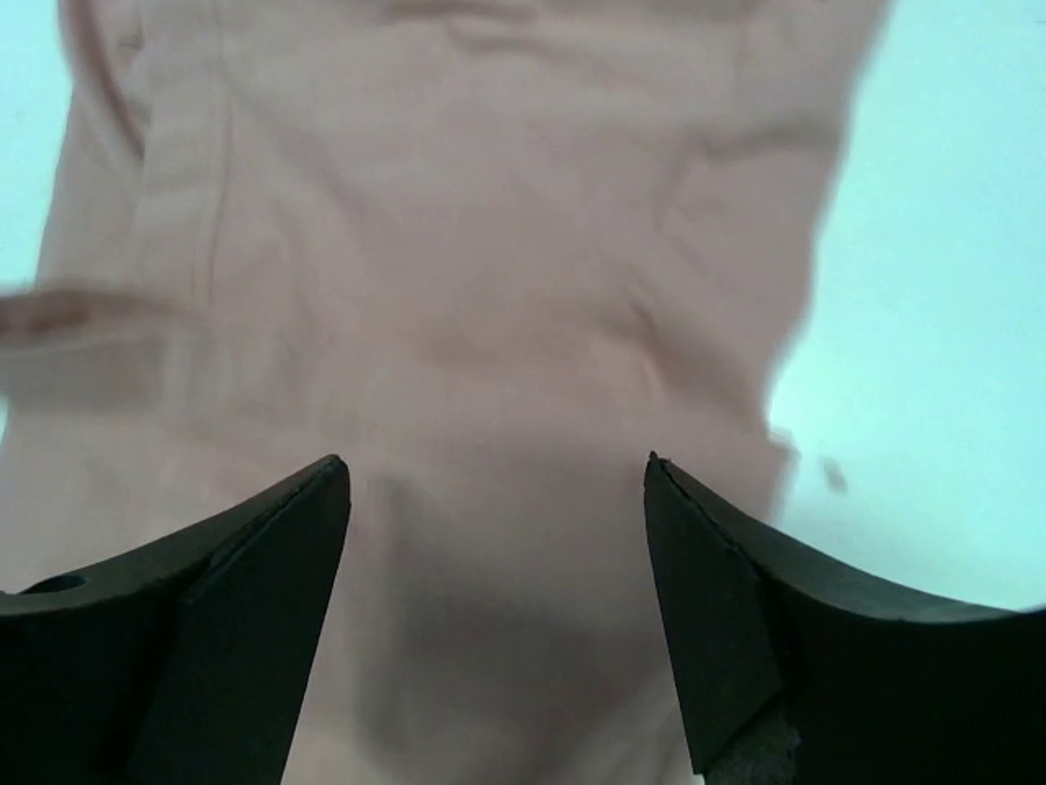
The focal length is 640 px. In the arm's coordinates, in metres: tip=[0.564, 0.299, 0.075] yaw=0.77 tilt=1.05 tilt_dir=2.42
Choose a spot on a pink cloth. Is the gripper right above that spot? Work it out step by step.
Pink cloth: pixel (478, 249)
Spot straight below the gripper: (525, 481)
Error right in the image ≈ -0.016 m
Error up in the image ≈ 0.074 m
Image right, in the arm's axes = (cos(yaw), sin(yaw)) = (cos(0.77), sin(0.77)) = (0.718, 0.696)
Image up, in the arm's axes = (-sin(yaw), cos(yaw)) = (-0.696, 0.718)
Move = error right × image right + error up × image up = -0.016 × (0.718, 0.696) + 0.074 × (-0.696, 0.718) = (-0.063, 0.042) m
Target = tip + move = (0.564, 0.299) + (-0.063, 0.042) = (0.501, 0.341) m
Distance to move = √((-0.063)² + 0.042²) = 0.076 m
Lined up (within 0.02 m)? 0.076 ≥ 0.02, so no
